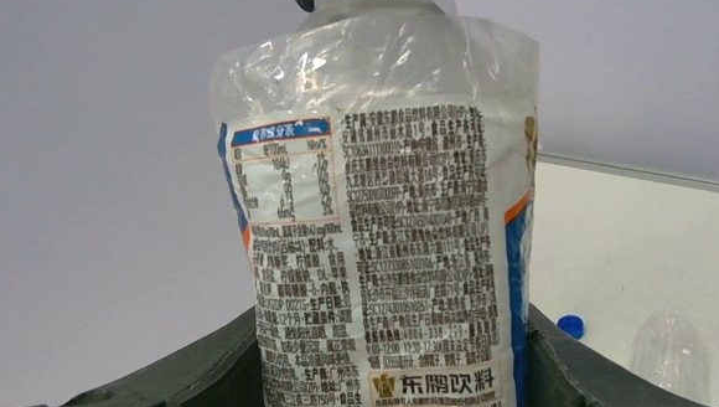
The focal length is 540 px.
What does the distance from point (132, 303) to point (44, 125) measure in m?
0.22

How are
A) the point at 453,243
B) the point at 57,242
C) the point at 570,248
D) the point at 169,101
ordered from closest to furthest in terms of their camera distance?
the point at 453,243, the point at 57,242, the point at 169,101, the point at 570,248

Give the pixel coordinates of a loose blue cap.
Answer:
[570, 325]

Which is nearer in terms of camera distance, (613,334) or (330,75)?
(330,75)

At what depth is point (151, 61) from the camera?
0.63m

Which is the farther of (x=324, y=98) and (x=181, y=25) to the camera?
(x=181, y=25)

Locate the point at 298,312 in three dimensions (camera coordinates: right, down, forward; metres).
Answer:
(-0.010, 0.019, 0.094)

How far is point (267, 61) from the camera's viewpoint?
9.5cm

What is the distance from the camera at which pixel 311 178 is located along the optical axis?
90 millimetres

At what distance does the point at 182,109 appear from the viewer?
0.67 meters

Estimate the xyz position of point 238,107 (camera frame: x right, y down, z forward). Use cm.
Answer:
(-2.0, -1.6, 9.6)

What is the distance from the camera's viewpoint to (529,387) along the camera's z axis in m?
0.10

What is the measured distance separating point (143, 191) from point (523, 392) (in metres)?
0.62

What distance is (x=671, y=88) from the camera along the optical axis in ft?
2.42

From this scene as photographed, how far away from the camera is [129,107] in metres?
0.63

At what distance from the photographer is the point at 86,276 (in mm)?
633

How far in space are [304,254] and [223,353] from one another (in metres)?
0.02

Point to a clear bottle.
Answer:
(384,245)

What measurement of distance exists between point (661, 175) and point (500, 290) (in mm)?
827
